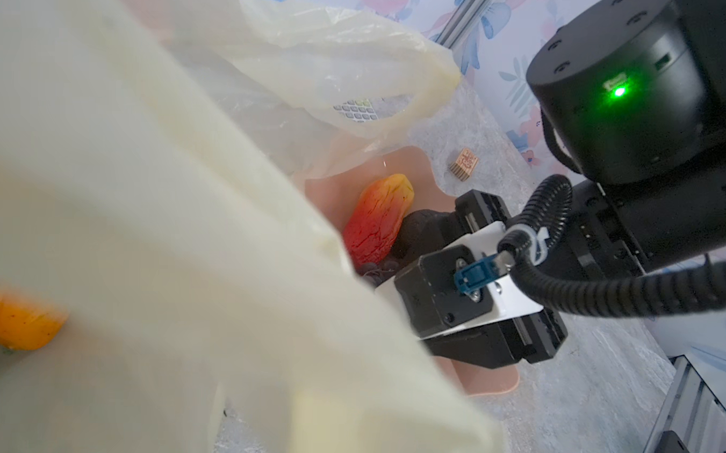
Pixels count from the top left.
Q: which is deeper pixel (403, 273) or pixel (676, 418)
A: pixel (676, 418)
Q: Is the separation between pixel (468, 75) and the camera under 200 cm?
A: yes
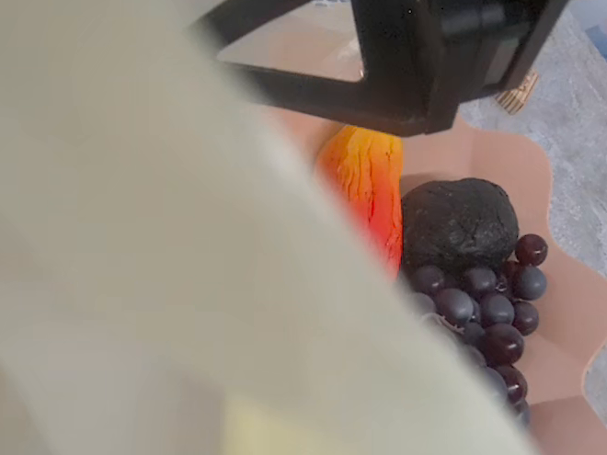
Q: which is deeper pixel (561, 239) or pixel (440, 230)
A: pixel (561, 239)
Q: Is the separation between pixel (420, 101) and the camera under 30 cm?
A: yes
